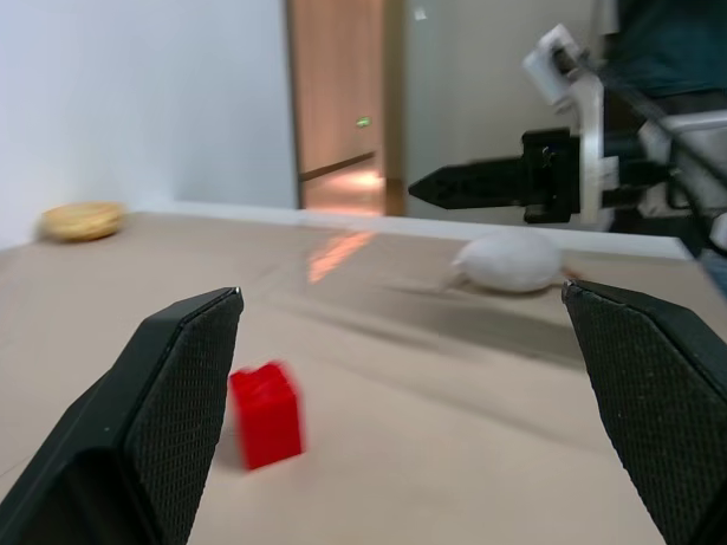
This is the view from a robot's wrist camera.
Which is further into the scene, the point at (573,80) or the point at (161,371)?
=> The point at (573,80).
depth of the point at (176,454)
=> 2.7 inches.
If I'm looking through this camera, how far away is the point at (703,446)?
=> 2.4 inches.
